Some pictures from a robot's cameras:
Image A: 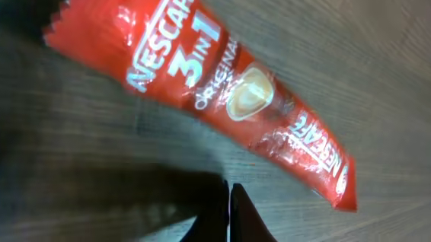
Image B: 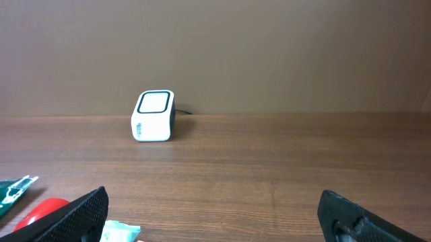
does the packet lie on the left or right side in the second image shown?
left
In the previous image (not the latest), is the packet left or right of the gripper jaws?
left
